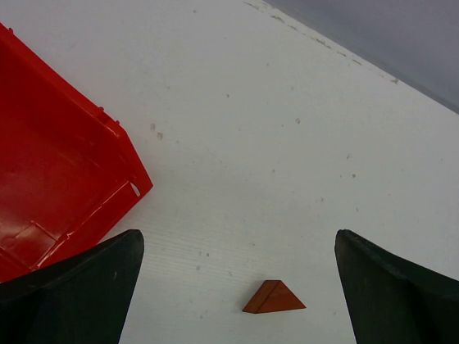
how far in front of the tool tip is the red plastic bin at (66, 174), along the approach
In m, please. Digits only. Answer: 0.120
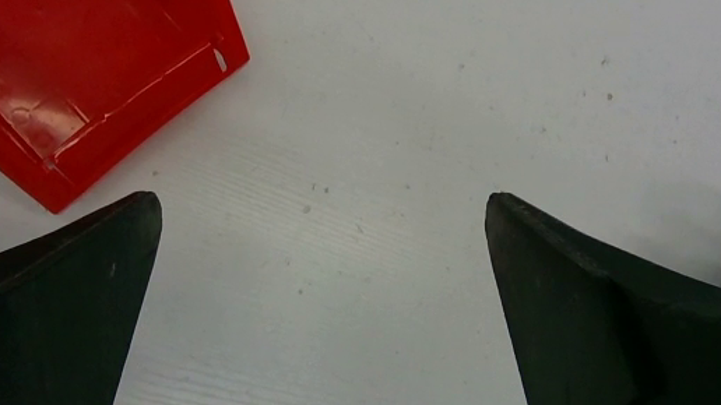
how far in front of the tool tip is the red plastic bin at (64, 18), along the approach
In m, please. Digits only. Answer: 0.156
